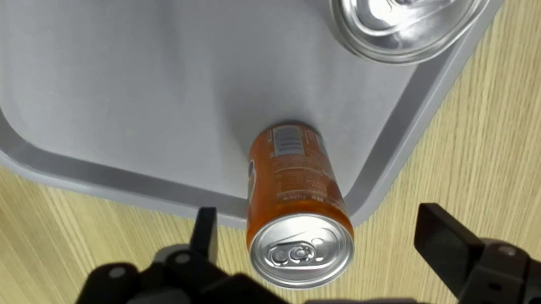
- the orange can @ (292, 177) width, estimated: 53 millimeters.
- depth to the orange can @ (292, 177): 205 millimeters.
